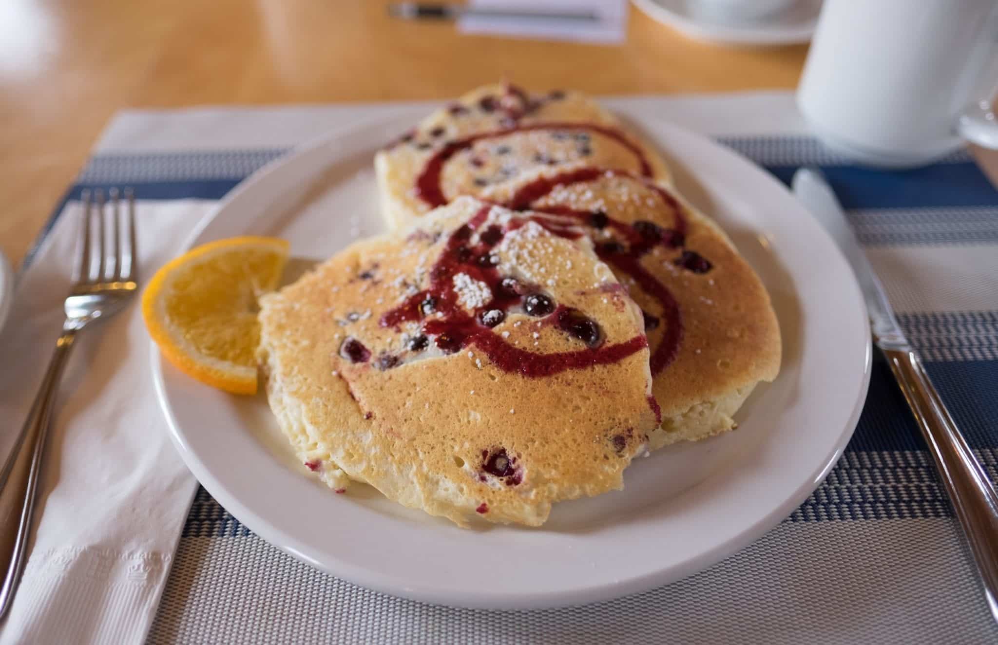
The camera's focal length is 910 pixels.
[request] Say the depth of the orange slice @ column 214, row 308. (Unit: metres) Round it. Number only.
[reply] 0.37
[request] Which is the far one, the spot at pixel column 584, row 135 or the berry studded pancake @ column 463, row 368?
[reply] spot at pixel column 584, row 135
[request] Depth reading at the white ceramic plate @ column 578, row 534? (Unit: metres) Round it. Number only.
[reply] 0.30
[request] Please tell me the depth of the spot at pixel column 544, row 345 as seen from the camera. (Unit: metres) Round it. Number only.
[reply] 0.32
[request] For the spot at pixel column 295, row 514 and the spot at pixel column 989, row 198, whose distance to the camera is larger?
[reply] spot at pixel column 989, row 198
